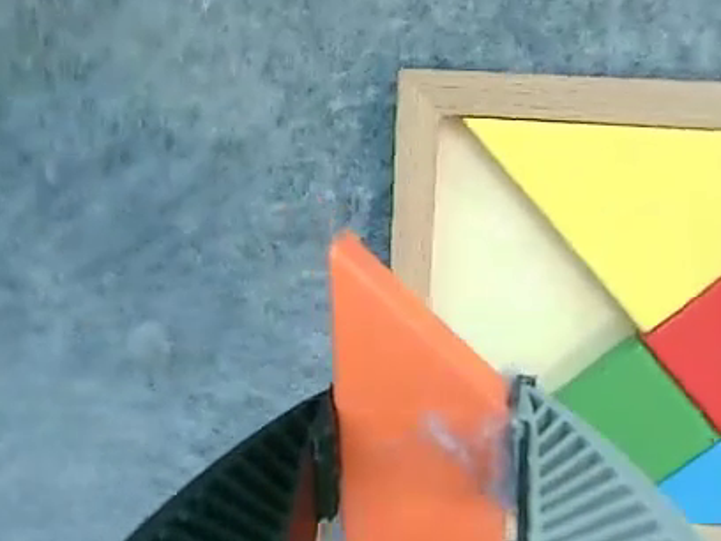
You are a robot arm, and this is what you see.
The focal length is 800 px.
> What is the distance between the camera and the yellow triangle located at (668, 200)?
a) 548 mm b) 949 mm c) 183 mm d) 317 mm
c
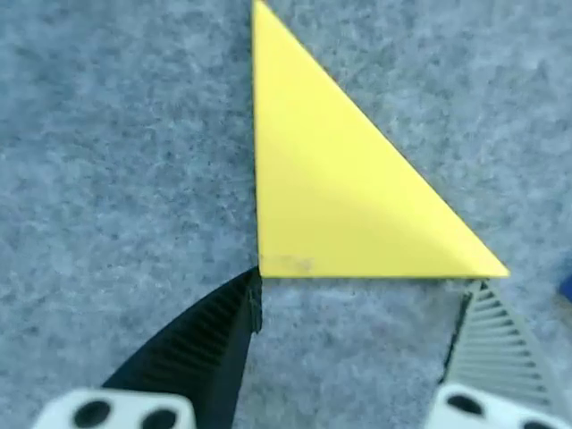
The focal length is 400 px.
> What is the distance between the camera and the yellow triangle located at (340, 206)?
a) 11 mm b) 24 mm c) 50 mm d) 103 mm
d
